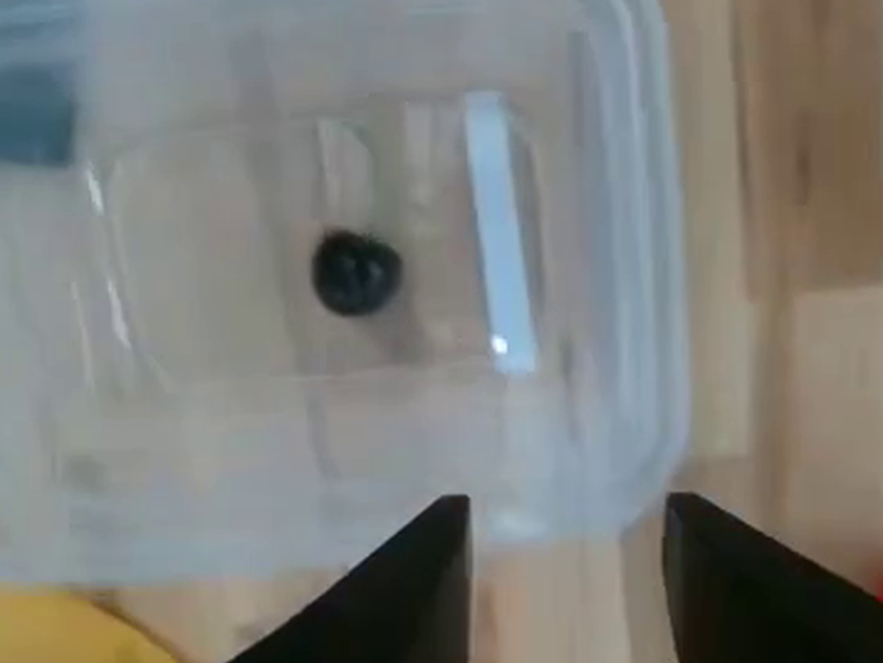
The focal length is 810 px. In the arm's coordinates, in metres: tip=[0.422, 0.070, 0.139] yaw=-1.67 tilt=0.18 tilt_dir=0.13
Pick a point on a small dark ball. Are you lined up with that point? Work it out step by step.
Small dark ball: pixel (354, 275)
Where the gripper would land: (554, 366)
Gap right in the picture: about -0.058 m
Gap up in the picture: about 0.028 m
Picture right, in the arm's axes = (cos(yaw), sin(yaw)) = (cos(-1.67), sin(-1.67)) = (-0.099, -0.995)
Picture up, in the arm's axes = (-sin(yaw), cos(yaw)) = (0.995, -0.099)
Move = gap right * picture right + gap up * picture up = -0.058 * (-0.099, -0.995) + 0.028 * (0.995, -0.099) = (0.034, 0.055) m
Target = tip + move = (0.422, 0.070) + (0.034, 0.055) = (0.456, 0.125) m
Distance to move = sqrt(0.034^2 + 0.055^2) = 0.065 m
Lined up (within 0.02 m)? 0.065 >= 0.02, so no
